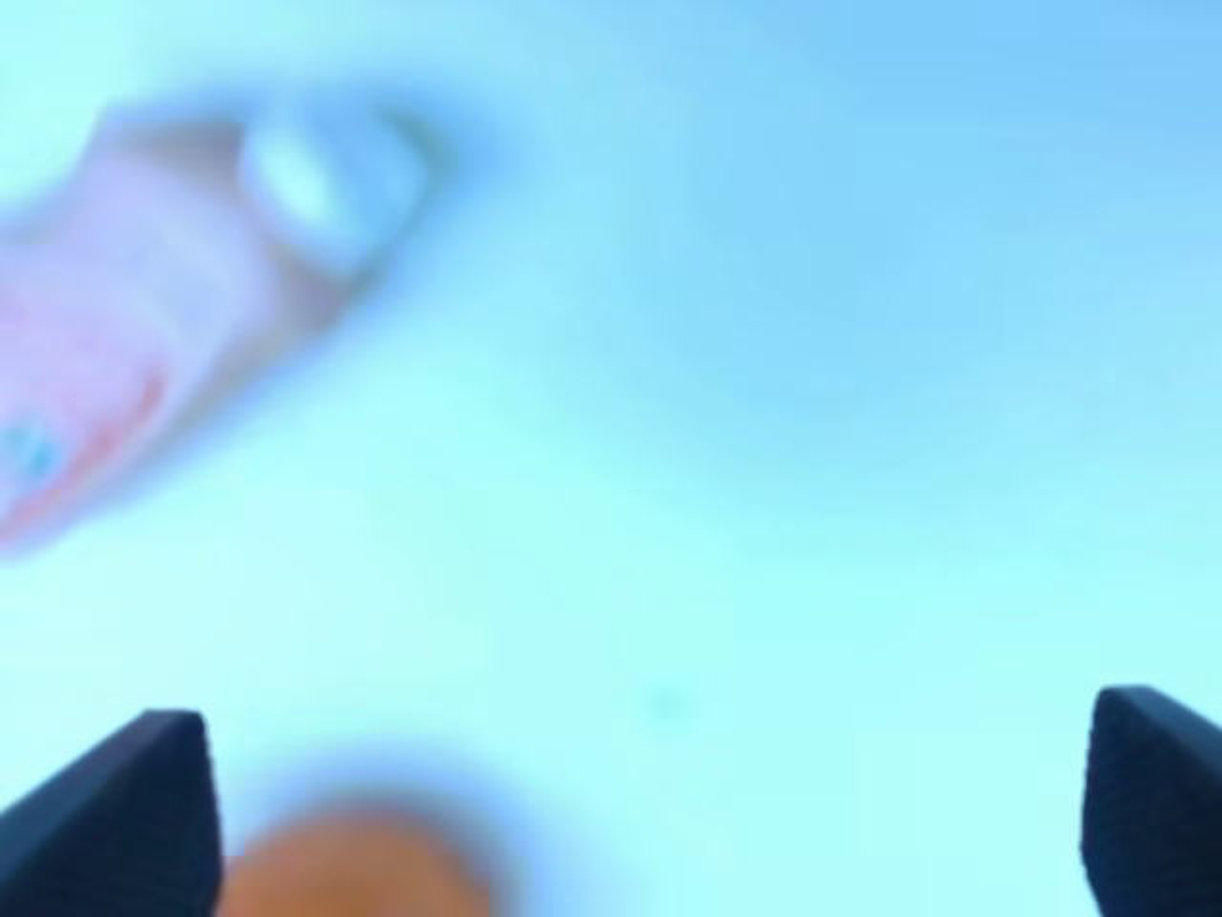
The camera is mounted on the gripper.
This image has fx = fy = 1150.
<question>How wide must the gripper open to fit around the white cap @ <337, 176>?</question>
<answer>roughly 1.3 in</answer>
<question>What is the depth value of the white cap @ <337, 176>?</question>
<answer>roughly 8.5 in</answer>
